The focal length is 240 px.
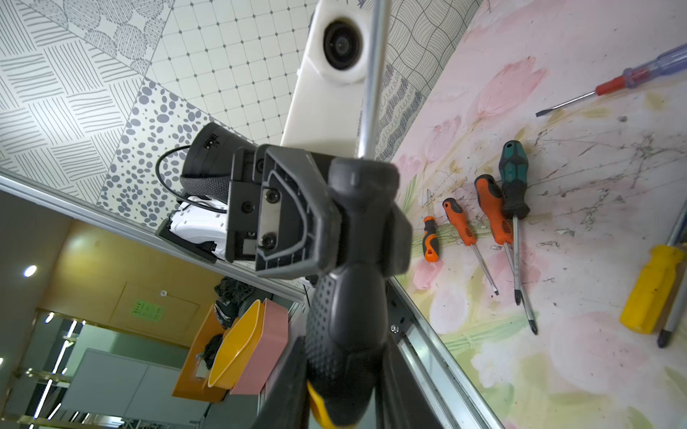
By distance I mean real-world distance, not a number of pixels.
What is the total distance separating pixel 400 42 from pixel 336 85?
2.054 feet

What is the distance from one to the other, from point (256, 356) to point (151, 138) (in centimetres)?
60.7

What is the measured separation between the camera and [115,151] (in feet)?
1.861

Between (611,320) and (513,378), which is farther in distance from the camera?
(513,378)

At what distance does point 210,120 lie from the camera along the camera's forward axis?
59.3cm

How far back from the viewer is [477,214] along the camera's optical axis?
1.212 feet

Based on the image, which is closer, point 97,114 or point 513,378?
point 513,378

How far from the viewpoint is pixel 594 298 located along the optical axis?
0.734 ft

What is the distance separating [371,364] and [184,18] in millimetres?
710

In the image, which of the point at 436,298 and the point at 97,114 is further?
the point at 97,114

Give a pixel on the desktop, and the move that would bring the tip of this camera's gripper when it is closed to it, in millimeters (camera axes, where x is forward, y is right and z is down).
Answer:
[595,178], offset (166, 278, -82)

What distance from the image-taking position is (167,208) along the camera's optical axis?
633 mm

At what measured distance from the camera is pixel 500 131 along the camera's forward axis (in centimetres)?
39.8

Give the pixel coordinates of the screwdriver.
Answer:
(349, 297)

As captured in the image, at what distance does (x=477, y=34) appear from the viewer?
0.569 metres

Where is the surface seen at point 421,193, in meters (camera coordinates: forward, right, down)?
(0.506, 0.172, -0.032)

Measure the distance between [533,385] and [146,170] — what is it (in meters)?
0.801

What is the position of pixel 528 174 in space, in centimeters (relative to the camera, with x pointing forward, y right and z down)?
(32.8, 25.7, -4.5)

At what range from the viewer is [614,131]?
0.264 meters
